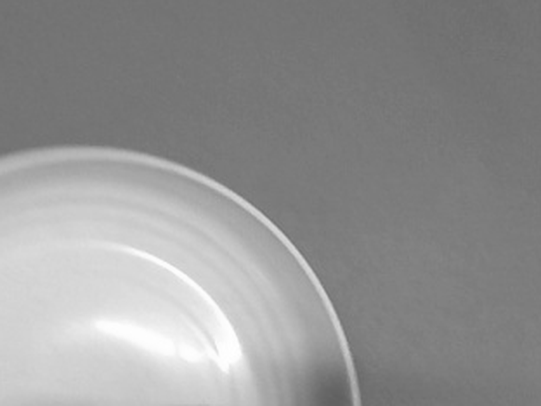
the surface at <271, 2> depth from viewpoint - 0.282 meters
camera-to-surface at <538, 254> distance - 0.332 meters
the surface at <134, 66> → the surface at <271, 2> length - 0.068 meters
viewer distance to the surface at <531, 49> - 0.346 meters
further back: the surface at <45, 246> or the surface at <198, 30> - the surface at <198, 30>
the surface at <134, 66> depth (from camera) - 0.249 meters
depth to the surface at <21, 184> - 0.208 meters
